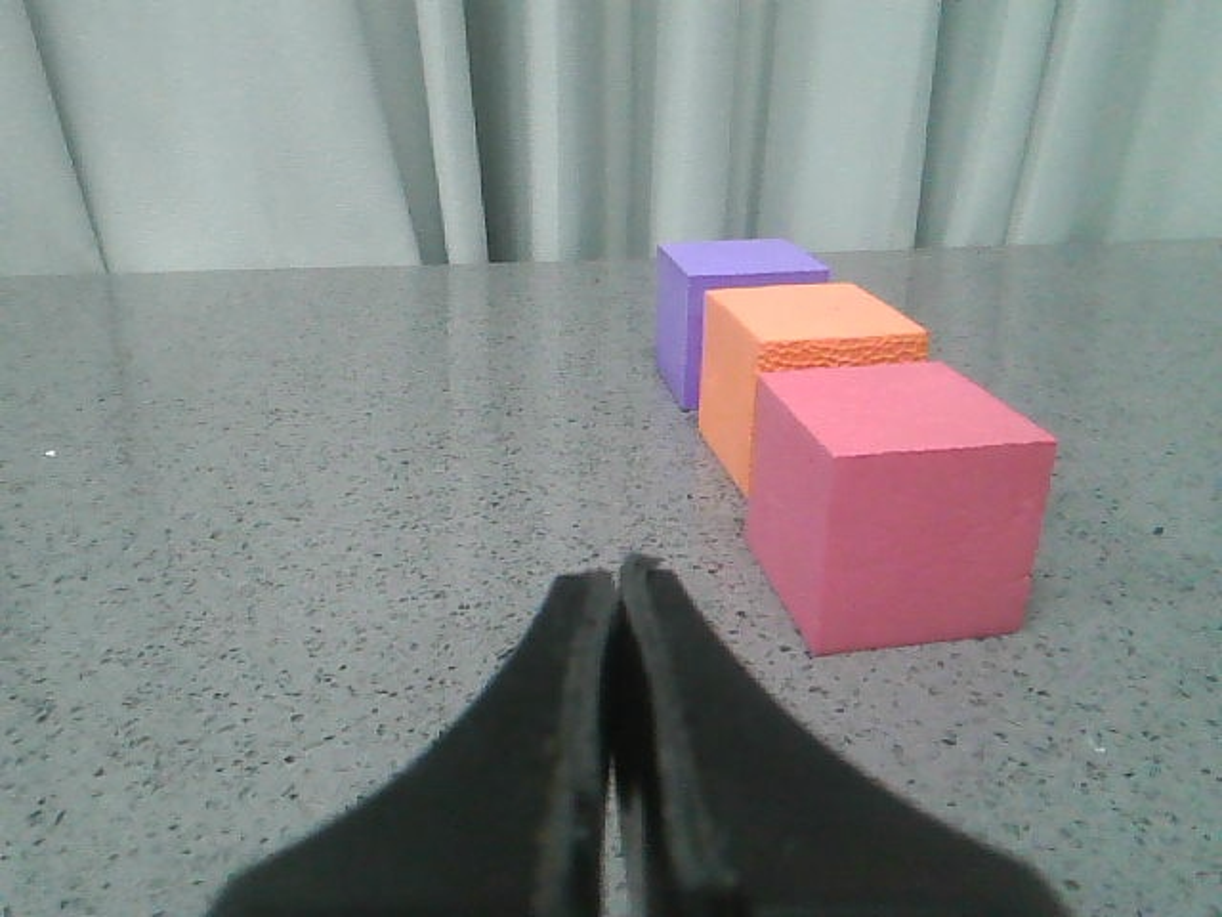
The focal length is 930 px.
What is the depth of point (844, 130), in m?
0.65
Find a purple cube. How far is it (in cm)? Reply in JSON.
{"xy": [737, 262], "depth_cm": 39.8}
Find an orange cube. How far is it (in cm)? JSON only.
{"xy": [800, 352], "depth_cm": 30.6}
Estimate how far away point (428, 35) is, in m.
0.59
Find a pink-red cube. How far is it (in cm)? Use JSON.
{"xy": [896, 501], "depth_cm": 23.6}
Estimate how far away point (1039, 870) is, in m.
0.19
